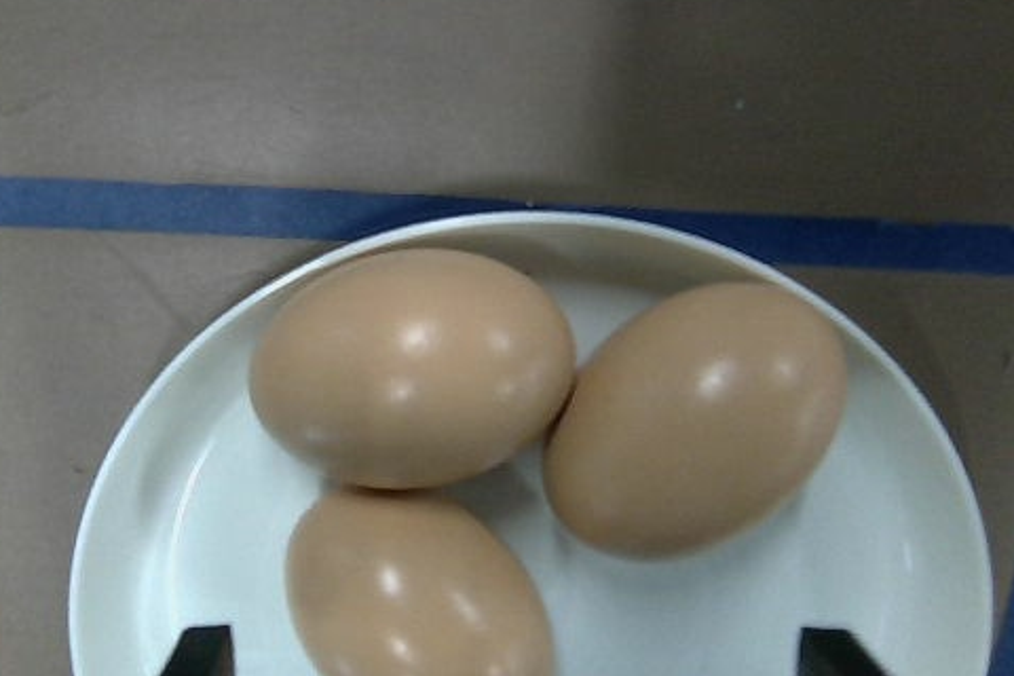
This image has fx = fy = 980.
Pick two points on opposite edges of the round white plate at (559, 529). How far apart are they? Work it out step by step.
True size ≈ 17.2 cm
Endpoints: (79, 529), (983, 529)
Size in pixels = 983 − 79 = 904 px
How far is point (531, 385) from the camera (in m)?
0.16
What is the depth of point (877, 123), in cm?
18.1
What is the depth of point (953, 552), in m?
0.19
